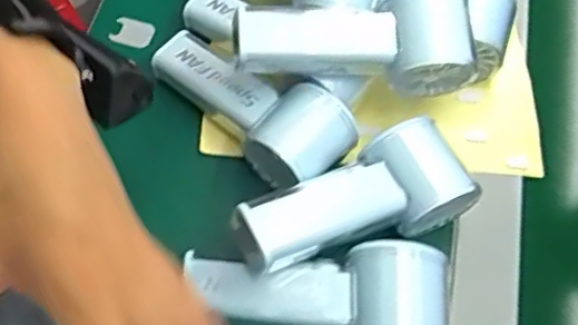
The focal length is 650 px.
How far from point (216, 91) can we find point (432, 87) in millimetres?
144

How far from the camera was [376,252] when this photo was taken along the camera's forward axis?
0.396 meters

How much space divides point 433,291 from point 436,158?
85 mm

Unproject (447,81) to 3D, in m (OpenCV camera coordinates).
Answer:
(0.101, -0.054, 0.442)

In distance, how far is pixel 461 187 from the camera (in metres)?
0.422

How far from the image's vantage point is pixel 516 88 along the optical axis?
507mm

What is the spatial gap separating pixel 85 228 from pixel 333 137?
0.780 feet

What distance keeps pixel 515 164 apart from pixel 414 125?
0.089m

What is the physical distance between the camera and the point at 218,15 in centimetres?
48.9

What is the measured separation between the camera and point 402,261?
1.282ft

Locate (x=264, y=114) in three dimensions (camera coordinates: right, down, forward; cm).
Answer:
(-1.7, -3.3, 44.2)

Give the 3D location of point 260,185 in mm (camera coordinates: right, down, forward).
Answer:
(-21, 16, 458)

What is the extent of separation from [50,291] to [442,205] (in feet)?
0.886

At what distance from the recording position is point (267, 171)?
45.2cm

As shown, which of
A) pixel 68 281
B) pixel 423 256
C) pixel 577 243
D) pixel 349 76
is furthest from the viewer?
pixel 577 243

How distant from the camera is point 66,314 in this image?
21.9 centimetres

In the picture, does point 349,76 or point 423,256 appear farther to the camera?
point 349,76

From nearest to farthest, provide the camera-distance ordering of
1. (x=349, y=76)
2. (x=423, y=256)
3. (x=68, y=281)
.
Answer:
(x=68, y=281) < (x=423, y=256) < (x=349, y=76)

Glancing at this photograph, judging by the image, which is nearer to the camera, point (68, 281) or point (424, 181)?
point (68, 281)

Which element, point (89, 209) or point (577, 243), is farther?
point (577, 243)

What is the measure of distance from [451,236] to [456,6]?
15.0 centimetres

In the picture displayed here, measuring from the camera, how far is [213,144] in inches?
18.47

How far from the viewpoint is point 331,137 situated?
43.6 centimetres
